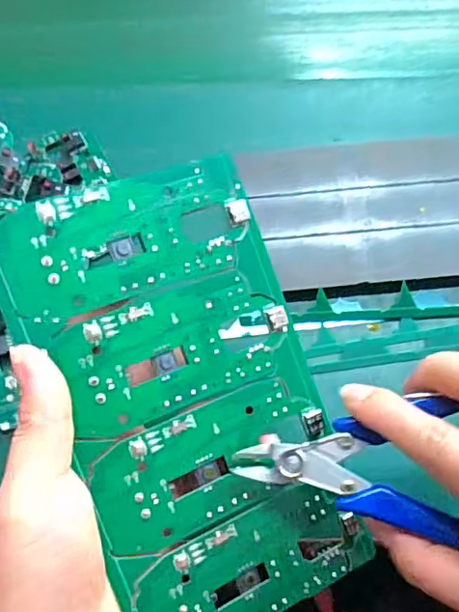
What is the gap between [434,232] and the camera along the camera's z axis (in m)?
0.34

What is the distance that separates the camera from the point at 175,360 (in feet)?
0.78

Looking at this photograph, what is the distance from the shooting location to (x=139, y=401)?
231 millimetres

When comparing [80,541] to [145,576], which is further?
[145,576]

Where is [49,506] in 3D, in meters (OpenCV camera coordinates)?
(-0.060, 0.067, 0.195)

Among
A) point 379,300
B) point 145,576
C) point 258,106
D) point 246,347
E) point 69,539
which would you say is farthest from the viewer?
point 258,106

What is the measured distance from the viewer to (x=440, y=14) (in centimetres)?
42.9

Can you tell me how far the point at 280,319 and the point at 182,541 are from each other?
9.9cm

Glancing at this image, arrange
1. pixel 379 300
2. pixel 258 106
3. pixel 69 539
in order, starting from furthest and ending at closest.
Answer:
pixel 258 106, pixel 379 300, pixel 69 539

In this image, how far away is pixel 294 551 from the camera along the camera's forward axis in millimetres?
245

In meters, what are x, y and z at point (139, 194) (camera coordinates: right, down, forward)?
(-0.036, -0.045, 0.241)

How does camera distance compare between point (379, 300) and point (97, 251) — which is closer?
point (97, 251)

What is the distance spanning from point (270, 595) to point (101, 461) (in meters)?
0.09

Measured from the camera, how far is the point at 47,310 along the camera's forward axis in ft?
0.73

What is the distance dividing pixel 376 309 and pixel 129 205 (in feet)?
0.54

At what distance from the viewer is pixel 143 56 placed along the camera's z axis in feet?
1.43

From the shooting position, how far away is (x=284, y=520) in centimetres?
24.5

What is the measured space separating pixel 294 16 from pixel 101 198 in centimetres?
28.1

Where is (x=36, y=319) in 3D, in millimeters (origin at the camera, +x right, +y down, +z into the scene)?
(-71, 5, 220)

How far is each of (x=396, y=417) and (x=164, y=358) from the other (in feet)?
0.31

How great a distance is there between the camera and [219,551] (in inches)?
9.22

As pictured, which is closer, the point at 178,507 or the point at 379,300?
the point at 178,507

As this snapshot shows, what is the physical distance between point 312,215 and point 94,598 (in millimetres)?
239
